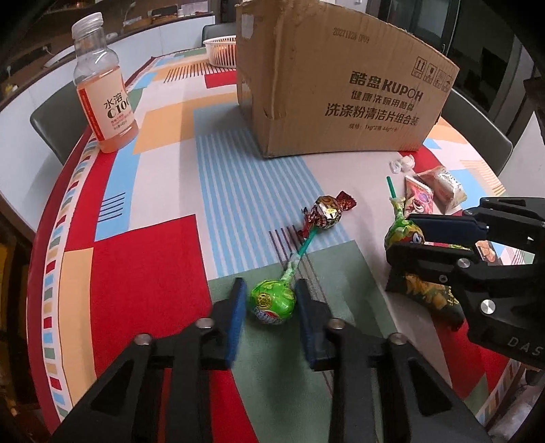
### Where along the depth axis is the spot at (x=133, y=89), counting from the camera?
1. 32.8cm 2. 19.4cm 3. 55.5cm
1

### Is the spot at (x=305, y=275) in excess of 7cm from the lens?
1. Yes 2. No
1

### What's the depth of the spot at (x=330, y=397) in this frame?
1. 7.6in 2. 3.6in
2

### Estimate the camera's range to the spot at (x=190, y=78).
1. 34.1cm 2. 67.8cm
1

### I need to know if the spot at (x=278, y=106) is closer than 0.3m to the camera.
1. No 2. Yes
2

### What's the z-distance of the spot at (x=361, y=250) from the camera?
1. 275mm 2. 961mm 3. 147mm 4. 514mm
3

